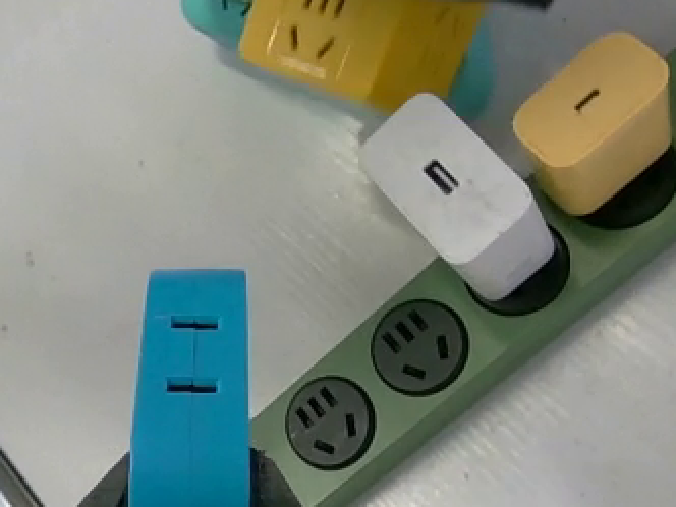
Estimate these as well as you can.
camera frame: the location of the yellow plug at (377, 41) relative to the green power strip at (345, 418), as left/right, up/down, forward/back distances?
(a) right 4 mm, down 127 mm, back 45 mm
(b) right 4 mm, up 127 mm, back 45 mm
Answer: b
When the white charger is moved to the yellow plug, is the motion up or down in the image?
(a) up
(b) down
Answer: a
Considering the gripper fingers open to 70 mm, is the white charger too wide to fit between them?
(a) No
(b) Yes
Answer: a
